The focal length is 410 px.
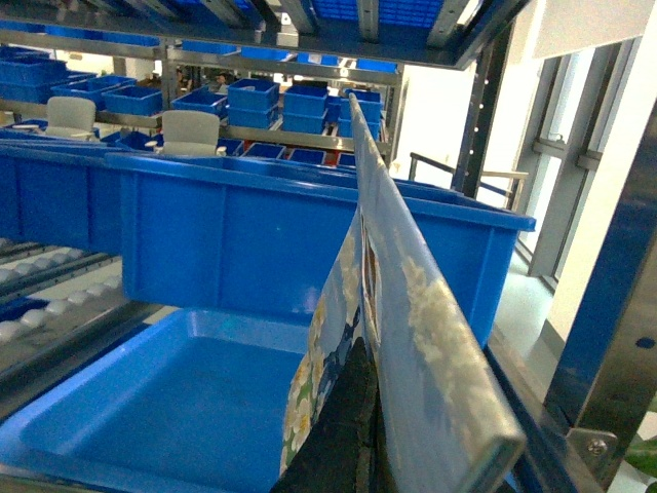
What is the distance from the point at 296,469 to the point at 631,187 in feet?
1.038

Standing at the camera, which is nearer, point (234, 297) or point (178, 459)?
point (178, 459)

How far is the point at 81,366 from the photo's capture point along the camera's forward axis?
404 mm

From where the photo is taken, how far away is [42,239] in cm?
74.5

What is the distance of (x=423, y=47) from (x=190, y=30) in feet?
1.750

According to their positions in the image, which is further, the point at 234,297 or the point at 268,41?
the point at 268,41

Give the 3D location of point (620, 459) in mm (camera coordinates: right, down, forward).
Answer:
(225, 161, 328)

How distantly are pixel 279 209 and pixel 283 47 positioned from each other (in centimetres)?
65.5

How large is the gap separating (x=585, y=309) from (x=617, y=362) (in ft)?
0.143

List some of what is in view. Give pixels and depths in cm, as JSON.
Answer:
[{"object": "shallow blue tray", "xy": [176, 402], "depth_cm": 34.3}, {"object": "deep blue bin", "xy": [268, 236], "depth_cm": 44.5}]

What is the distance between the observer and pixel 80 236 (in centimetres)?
73.6

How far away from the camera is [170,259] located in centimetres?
46.3

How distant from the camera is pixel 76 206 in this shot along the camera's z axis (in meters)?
0.719

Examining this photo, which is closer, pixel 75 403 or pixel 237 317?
pixel 75 403

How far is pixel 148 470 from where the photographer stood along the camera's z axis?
10.88 inches

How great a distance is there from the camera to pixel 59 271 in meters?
0.679

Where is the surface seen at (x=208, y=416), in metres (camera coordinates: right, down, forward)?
(-0.102, 0.128, 0.331)

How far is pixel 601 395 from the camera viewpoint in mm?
306
